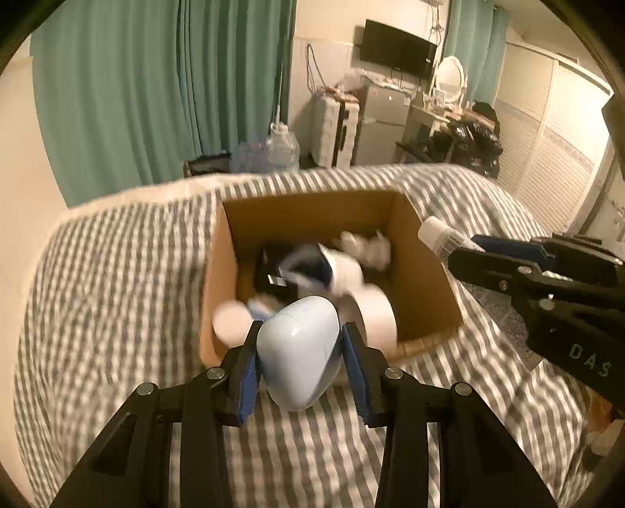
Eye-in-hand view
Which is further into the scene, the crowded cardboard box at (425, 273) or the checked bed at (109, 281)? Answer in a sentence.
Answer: It's the checked bed.
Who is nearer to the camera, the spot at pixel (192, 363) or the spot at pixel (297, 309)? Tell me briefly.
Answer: The spot at pixel (297, 309), by the look of it.
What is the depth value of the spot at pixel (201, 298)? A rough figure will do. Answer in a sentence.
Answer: It's 301 millimeters away.
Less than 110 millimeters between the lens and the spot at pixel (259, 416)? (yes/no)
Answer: no
